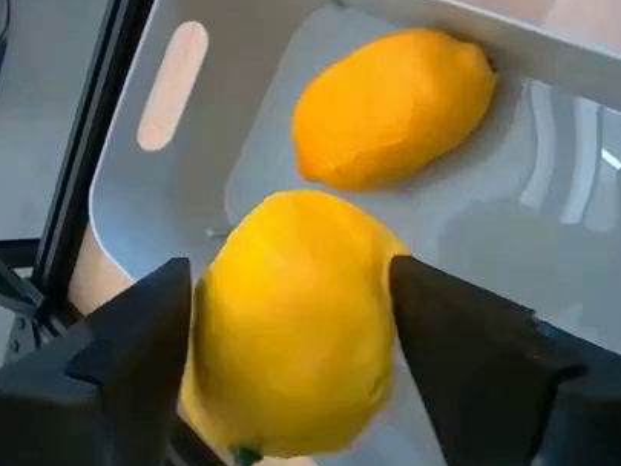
Q: To slide the yellow lemon at column 295, row 322 toward the orange lemon at column 393, row 103, which way do I push it, right or left, from the camera's view?
A: right
Q: If this photo were flipped left-to-right, would the yellow lemon at column 295, row 322 be to the right or left of the orange lemon at column 393, row 103?
A: right
